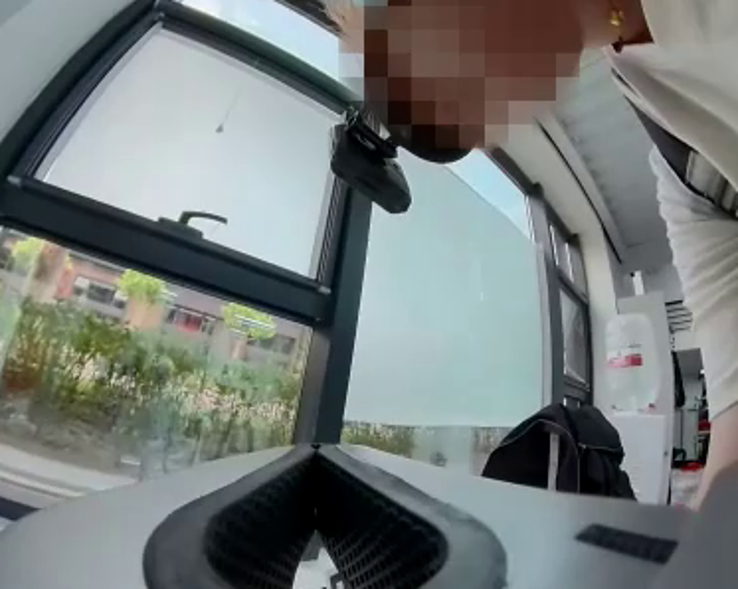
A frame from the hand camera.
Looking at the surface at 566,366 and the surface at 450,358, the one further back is the surface at 566,366.
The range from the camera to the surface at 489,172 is 77.3 inches.
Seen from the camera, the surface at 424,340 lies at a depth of 43.8 inches.
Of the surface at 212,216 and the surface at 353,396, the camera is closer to the surface at 212,216.
